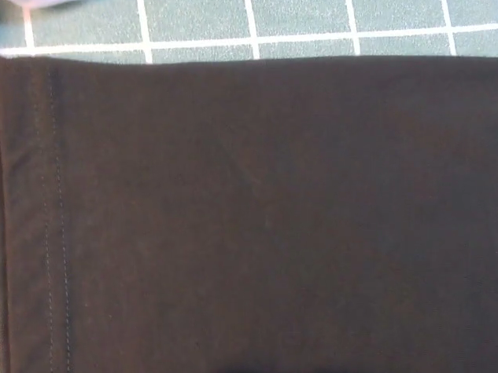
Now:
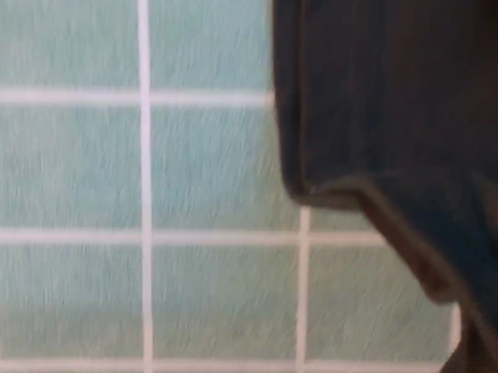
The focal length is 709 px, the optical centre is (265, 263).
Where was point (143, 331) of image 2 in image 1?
out of view
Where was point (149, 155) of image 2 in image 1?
out of view
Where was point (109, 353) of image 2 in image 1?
out of view
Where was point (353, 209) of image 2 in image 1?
out of view
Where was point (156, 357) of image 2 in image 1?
out of view
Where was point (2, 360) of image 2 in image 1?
out of view
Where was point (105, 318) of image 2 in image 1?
out of view
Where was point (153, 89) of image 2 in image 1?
out of view
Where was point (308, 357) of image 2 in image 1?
out of view
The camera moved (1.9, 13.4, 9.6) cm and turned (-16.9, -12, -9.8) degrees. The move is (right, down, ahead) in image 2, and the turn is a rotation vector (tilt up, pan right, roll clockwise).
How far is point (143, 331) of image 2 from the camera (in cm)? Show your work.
Match in image 1: out of view, so can't triangulate
Depth by eye ≈ 22.5 cm
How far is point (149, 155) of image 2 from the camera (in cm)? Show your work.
Match in image 1: out of view, so can't triangulate
Depth by eye ≈ 21.5 cm
